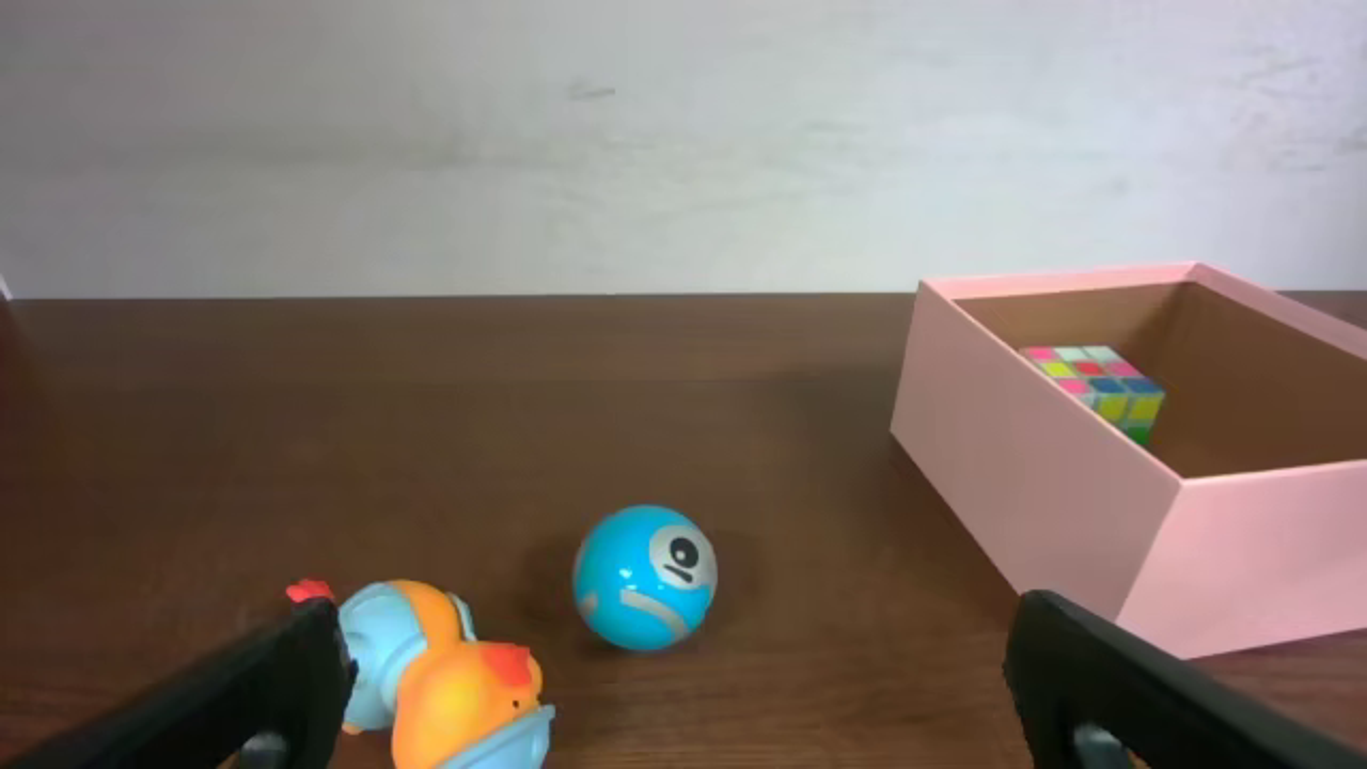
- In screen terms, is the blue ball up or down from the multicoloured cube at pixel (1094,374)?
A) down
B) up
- A)
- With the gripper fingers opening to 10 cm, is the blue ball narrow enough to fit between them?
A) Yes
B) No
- A)
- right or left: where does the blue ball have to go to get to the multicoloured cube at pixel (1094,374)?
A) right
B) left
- A)
